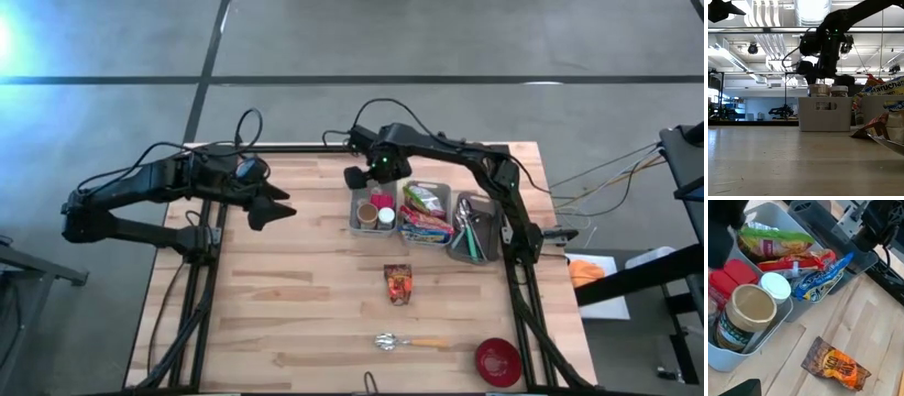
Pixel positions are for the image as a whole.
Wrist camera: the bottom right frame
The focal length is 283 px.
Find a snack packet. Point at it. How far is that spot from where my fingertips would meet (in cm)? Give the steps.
Where the fingertips would meet: pixel (850, 389), depth ≈ 11.0 cm
Snack packet: pixel (839, 365), depth ≈ 51.3 cm
Ahead = object depth - fingertip depth = 51.3 - 11.0 = 40.3 cm
Right of the fingertips ≈ 1.8 cm
Down from the fingertips ≈ 2.7 cm
Distance = √(ahead² + right² + down²) = √(40.3² + 1.8² + 2.7²) = 40.4 cm
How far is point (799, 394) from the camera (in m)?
0.459
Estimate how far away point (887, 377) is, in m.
0.593
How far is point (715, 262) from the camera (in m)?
0.262
